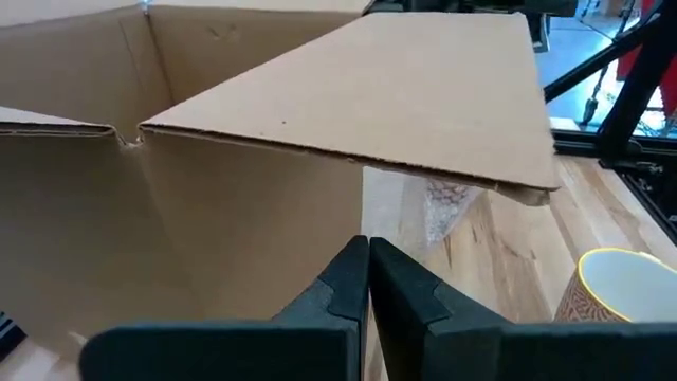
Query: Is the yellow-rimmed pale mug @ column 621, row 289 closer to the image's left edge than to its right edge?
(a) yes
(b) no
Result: b
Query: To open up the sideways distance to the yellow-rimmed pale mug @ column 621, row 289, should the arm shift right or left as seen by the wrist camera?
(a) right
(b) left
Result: b
